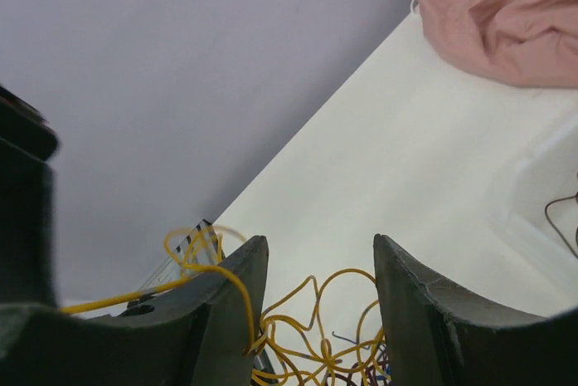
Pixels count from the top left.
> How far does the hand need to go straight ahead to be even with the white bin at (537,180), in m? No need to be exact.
0.12
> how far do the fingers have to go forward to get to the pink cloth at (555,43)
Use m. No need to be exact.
0.30
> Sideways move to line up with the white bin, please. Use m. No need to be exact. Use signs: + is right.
+0.18
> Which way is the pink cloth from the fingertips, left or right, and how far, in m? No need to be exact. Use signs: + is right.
+0.26
